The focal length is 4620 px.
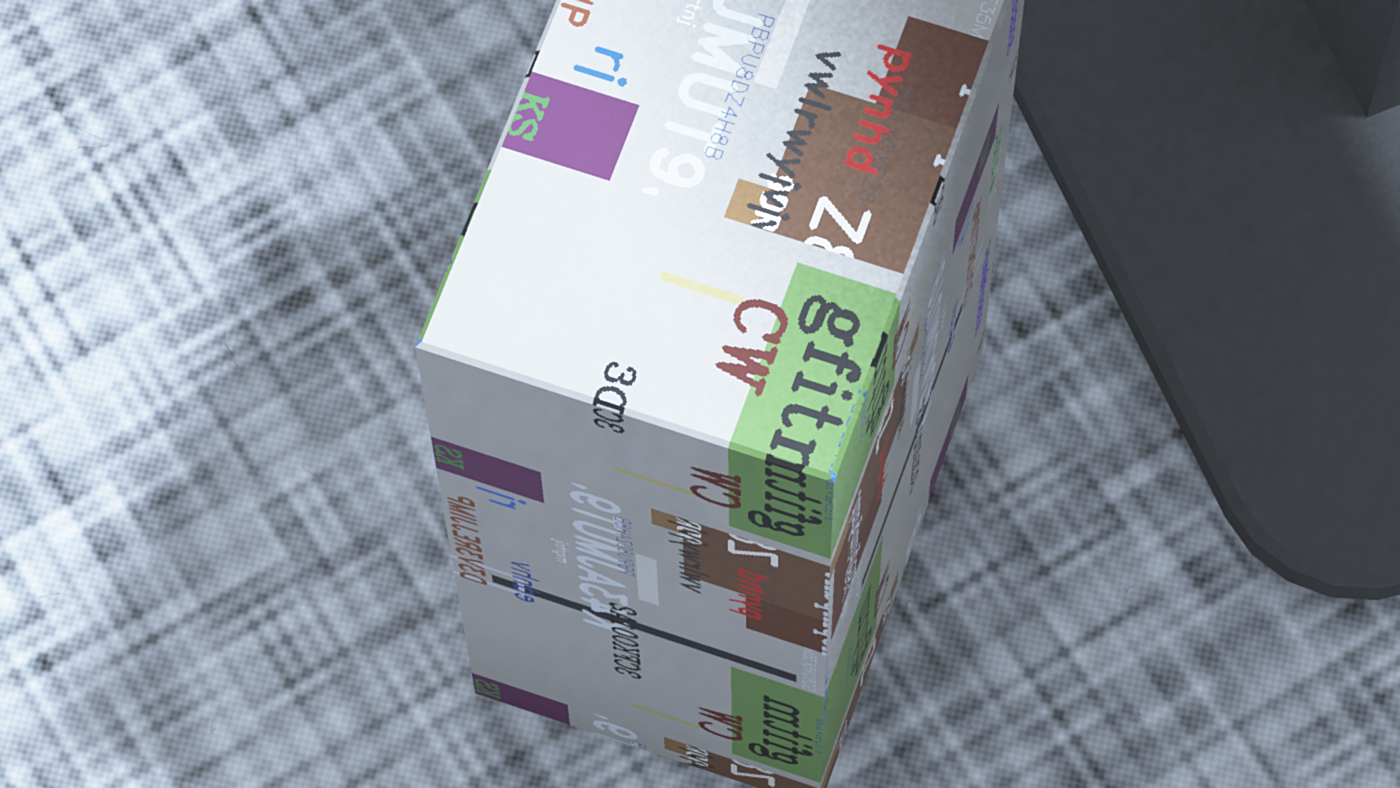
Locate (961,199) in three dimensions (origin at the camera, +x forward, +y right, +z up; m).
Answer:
(0.701, 0.040, 0.030)

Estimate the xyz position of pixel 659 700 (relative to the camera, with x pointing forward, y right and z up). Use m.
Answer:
(0.769, -0.007, -0.051)

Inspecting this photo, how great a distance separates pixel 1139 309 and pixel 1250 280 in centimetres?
2.0

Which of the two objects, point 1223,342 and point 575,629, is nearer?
point 575,629

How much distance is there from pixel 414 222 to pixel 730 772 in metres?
0.12

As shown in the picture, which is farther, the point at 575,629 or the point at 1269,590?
the point at 1269,590

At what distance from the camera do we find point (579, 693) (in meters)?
0.78

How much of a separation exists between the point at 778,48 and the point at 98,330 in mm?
198

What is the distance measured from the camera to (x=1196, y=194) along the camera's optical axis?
826mm

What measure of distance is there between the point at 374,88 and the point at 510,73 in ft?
0.08

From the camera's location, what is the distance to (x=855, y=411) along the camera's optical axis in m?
0.65

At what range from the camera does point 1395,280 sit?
2.687ft

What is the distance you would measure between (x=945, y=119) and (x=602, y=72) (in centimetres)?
5.0

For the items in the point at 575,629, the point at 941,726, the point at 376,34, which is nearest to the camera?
the point at 575,629

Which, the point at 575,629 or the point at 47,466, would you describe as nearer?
the point at 575,629

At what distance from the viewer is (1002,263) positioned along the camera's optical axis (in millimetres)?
832

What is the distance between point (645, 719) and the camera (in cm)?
78.1

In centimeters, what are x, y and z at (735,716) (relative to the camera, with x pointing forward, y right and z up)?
(76.2, 0.6, -5.3)

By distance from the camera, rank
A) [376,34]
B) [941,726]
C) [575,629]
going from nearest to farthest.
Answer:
1. [575,629]
2. [941,726]
3. [376,34]

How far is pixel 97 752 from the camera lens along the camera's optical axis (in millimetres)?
799

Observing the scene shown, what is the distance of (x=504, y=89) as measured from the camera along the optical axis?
0.85 m

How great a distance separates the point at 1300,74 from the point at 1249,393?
0.06m

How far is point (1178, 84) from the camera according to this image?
2.737ft
